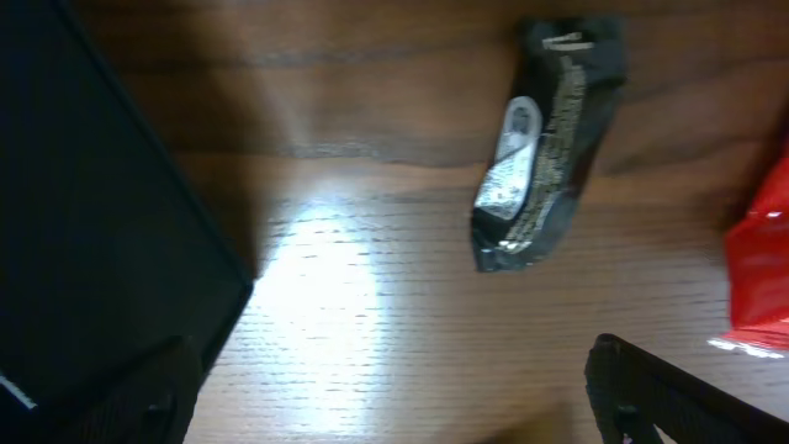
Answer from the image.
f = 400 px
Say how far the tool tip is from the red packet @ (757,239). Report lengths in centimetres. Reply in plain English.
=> The red packet @ (757,239) sits 12.9 cm from the gripper's fingertips.
